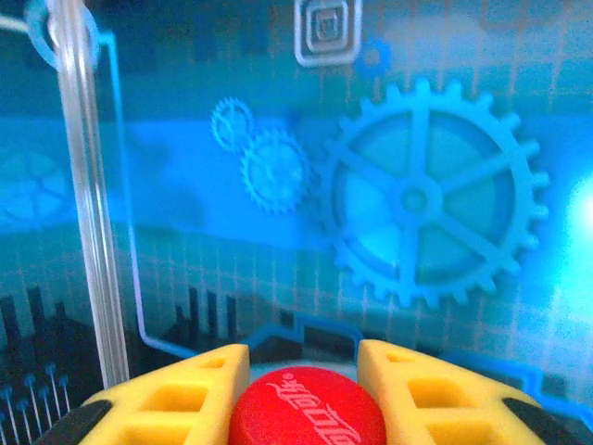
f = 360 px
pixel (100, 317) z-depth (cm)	76.4
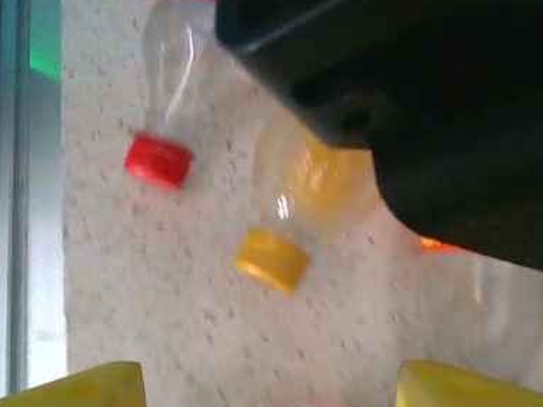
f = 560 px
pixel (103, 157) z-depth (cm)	28.7
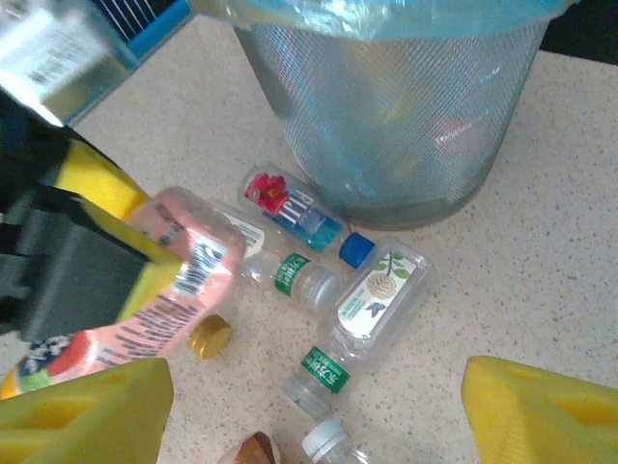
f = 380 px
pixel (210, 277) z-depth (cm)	20.7
